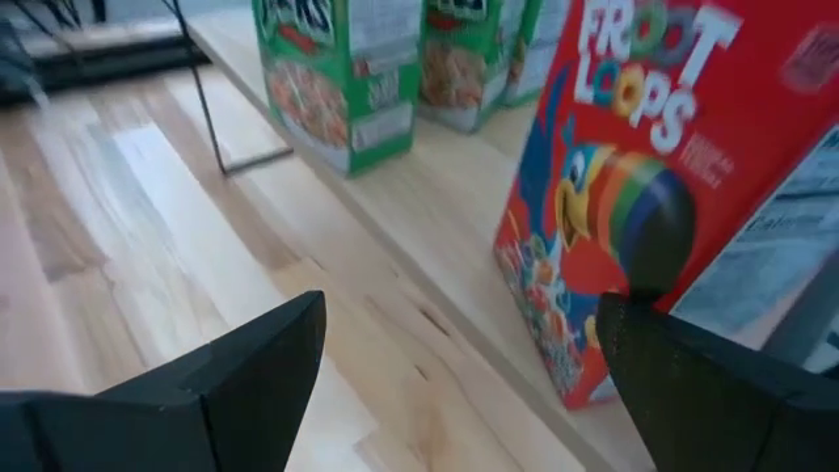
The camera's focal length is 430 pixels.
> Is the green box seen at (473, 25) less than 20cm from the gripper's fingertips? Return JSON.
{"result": true}
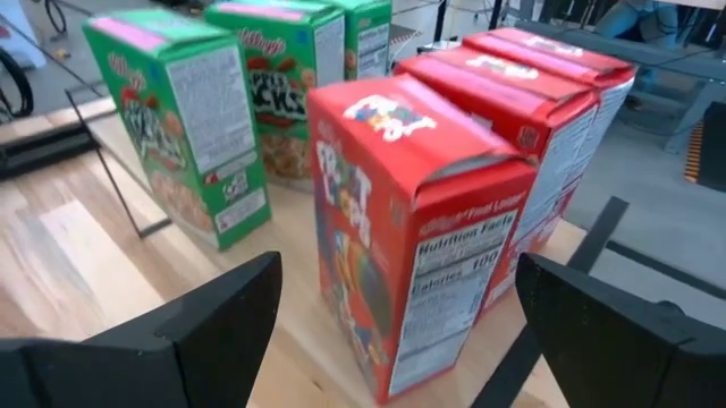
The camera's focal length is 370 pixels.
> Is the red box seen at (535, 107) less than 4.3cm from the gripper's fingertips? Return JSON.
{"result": false}
